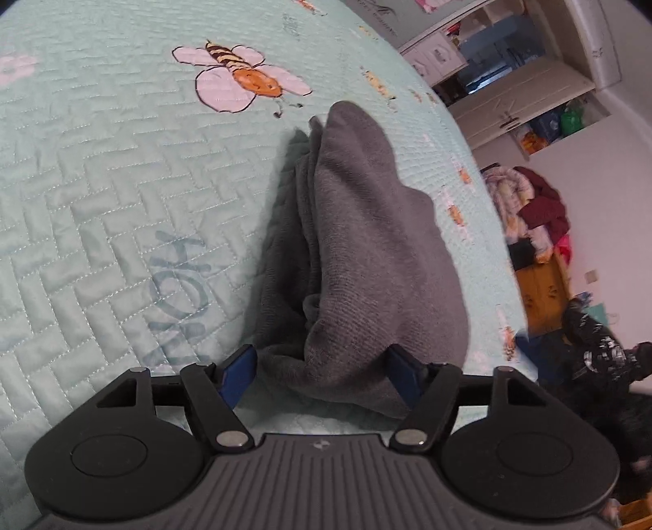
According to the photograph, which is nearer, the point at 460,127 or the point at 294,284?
the point at 294,284

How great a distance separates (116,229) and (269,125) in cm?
19.7

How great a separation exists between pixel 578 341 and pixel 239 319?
131.9 cm

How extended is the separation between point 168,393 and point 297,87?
40.1 centimetres

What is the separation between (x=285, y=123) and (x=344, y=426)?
0.304 meters

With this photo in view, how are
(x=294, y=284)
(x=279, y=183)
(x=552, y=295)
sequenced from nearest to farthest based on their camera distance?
(x=294, y=284), (x=279, y=183), (x=552, y=295)

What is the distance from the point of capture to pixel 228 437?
0.208 feet

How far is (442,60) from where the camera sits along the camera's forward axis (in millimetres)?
1785

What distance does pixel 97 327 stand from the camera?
0.411ft

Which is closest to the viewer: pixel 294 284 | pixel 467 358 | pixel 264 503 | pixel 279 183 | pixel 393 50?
pixel 264 503

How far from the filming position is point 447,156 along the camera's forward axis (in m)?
0.845

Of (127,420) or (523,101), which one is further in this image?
(523,101)

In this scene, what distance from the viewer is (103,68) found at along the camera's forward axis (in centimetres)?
15.7

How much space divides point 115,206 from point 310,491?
182 millimetres

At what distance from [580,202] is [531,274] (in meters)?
1.016

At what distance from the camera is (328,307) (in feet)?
0.478

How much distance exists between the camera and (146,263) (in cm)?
15.8

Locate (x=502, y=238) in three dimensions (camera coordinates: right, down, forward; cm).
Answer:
(70.1, -16.0, 103.6)

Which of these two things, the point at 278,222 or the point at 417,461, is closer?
the point at 417,461

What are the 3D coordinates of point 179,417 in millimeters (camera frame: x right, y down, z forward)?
(-72, 69, 130)

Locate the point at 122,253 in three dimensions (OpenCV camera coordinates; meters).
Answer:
(-0.115, -0.015, 0.148)

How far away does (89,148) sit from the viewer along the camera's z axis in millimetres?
143

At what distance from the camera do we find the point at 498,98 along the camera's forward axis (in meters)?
2.283
